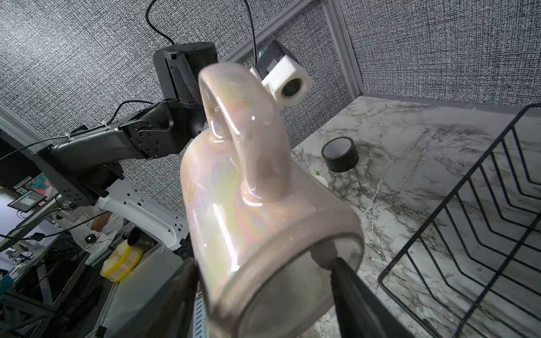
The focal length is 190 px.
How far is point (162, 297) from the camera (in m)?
0.069
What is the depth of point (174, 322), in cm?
7.3
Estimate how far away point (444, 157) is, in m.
0.407
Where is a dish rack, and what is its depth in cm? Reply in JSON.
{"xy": [463, 224], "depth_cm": 31.4}
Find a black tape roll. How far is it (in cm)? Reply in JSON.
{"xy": [341, 155], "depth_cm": 51.4}
